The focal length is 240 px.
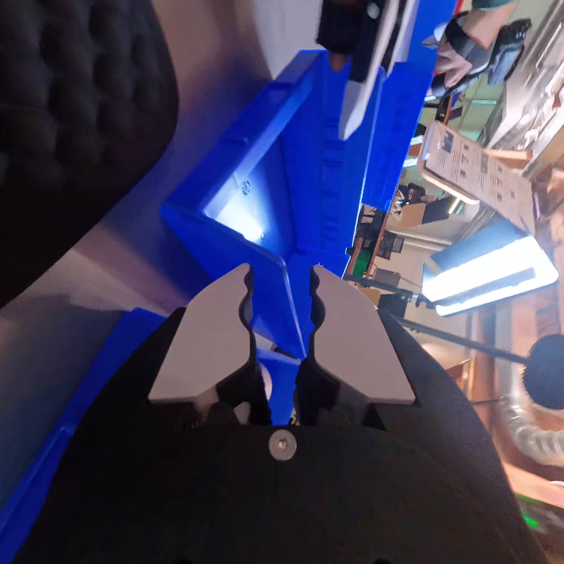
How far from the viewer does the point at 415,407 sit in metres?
0.062

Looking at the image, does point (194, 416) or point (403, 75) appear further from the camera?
point (403, 75)

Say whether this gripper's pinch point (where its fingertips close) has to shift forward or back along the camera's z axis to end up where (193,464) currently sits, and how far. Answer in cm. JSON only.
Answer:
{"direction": "back", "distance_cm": 9.8}

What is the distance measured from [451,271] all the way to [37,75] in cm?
101.0

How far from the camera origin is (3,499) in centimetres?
13.1

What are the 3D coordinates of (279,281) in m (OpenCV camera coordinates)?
(-0.001, 0.000, 0.139)

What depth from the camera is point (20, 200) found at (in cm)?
9.0

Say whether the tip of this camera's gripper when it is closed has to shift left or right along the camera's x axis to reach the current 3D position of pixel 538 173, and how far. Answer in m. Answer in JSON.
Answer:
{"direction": "right", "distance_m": 4.026}

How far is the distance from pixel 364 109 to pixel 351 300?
18.2 cm

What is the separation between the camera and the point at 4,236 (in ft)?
0.291

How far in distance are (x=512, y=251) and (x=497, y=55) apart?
1.627 feet

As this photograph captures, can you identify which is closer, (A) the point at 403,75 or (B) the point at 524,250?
(A) the point at 403,75

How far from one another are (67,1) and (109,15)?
15 millimetres

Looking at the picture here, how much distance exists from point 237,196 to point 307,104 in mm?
117

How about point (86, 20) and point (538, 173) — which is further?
point (538, 173)

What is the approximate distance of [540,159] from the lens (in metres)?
3.532

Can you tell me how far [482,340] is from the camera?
4.249m

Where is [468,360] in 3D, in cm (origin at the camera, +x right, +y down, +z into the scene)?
(326.6, 138.2, 414.7)

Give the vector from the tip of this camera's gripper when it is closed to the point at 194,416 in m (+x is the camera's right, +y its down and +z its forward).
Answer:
(-0.022, 0.044, -0.082)

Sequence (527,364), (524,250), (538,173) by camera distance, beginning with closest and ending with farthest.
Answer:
(524,250)
(527,364)
(538,173)

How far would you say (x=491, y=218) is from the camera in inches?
165.87

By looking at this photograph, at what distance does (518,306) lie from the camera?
9.907 feet

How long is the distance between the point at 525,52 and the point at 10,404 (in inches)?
291.86

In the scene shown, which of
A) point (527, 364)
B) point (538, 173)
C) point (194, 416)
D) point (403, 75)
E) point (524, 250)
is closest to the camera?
point (194, 416)

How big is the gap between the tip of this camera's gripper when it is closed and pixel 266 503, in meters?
0.113

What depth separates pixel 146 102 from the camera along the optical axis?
11.8 centimetres

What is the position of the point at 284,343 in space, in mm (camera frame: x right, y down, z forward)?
(3, 76, 290)
